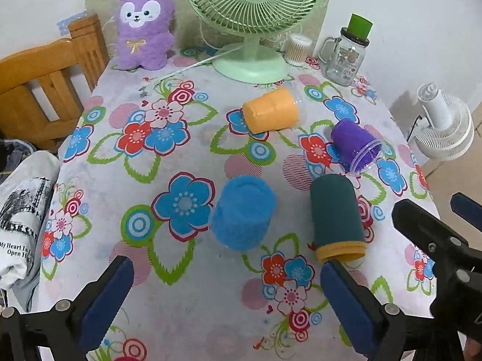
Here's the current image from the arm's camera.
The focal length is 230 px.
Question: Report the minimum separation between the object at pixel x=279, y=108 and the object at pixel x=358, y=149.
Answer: Roughly 7 centimetres.

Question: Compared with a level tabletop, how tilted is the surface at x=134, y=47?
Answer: Roughly 80 degrees.

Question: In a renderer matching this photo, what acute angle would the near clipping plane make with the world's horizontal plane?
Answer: Roughly 32 degrees.

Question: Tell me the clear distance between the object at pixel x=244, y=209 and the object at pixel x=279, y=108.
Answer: Roughly 13 centimetres.

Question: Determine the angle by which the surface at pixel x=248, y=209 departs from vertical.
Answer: Roughly 87 degrees.

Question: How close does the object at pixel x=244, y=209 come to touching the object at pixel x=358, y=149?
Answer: Roughly 17 centimetres.

